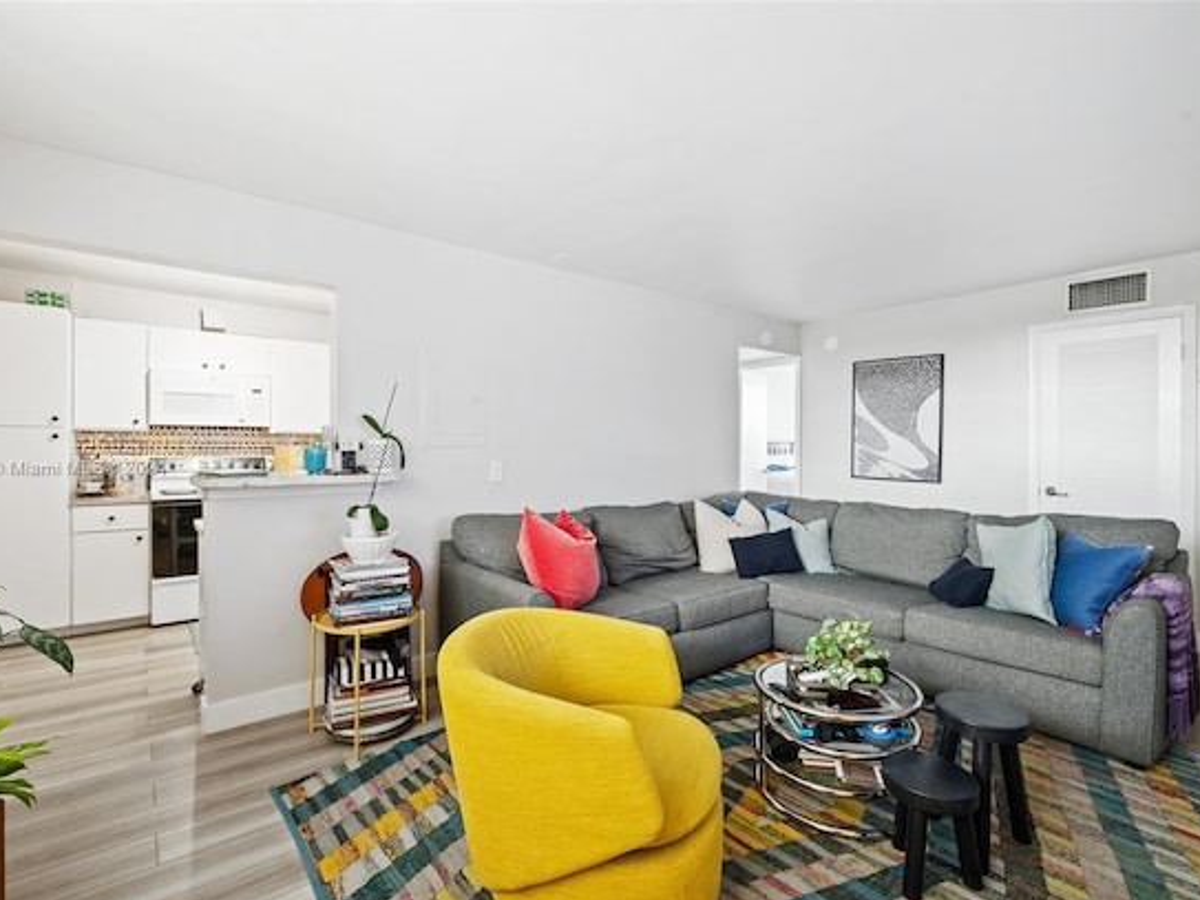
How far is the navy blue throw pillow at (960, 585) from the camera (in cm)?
314.6
